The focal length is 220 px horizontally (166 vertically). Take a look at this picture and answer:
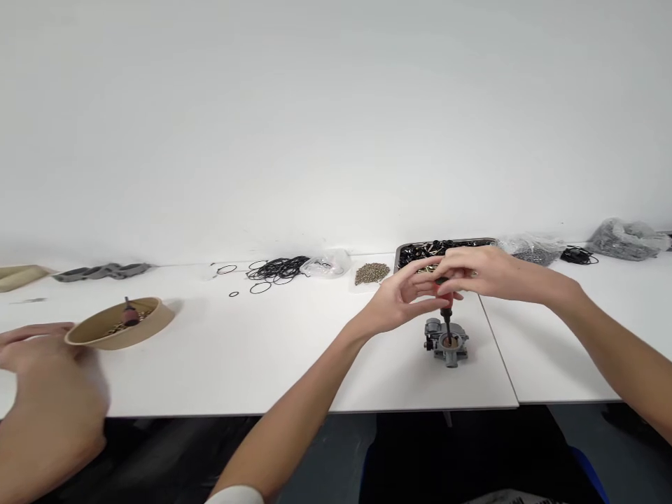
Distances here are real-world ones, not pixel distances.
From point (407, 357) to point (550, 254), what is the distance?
47.1 cm

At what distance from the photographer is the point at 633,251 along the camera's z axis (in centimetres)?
35.0

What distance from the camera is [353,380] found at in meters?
0.39

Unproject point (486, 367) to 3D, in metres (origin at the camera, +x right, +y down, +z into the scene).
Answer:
(0.240, 0.258, 0.311)

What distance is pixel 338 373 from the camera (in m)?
0.27

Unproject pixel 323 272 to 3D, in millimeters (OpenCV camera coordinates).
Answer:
(-30, 75, 678)

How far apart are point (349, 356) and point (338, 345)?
0.84 inches

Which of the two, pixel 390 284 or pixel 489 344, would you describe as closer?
pixel 390 284

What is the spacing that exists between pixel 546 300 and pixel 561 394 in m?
0.26

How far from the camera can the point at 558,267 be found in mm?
434

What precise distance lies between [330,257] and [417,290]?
0.45 m

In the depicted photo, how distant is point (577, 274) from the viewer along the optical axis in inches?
15.64

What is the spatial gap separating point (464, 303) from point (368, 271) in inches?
11.57

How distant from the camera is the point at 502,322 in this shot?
363 millimetres

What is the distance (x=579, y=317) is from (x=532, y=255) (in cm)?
39.7

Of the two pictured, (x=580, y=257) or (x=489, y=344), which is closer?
(x=489, y=344)

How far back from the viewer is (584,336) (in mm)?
155

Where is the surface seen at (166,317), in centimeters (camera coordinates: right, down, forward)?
(-38.6, 21.1, 72.1)

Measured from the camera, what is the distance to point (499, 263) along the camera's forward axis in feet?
0.57

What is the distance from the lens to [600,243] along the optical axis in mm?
418
